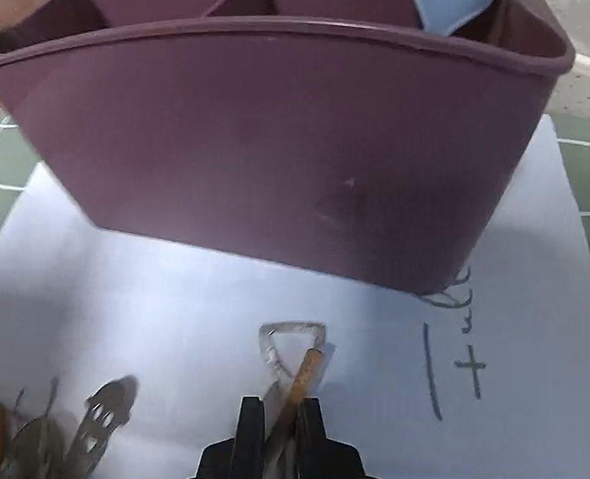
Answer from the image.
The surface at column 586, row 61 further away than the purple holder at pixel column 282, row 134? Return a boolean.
True
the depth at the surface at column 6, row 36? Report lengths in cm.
11.6cm.
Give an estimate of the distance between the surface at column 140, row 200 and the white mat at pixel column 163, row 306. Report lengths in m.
0.043m.
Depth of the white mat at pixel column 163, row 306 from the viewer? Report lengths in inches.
6.1in.
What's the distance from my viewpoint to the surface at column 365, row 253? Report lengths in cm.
13.8cm.
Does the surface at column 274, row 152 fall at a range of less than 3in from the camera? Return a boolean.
False
